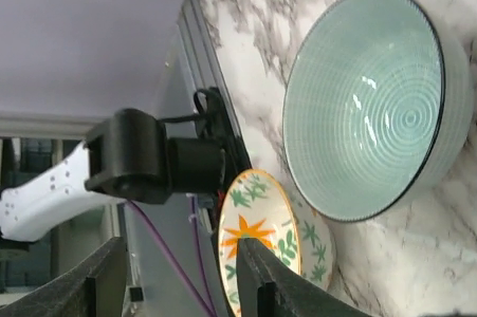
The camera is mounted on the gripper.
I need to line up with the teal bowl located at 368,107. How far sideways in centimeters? 10.8 to the right
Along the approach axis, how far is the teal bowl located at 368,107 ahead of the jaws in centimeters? 11.3
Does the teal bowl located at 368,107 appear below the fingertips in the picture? no
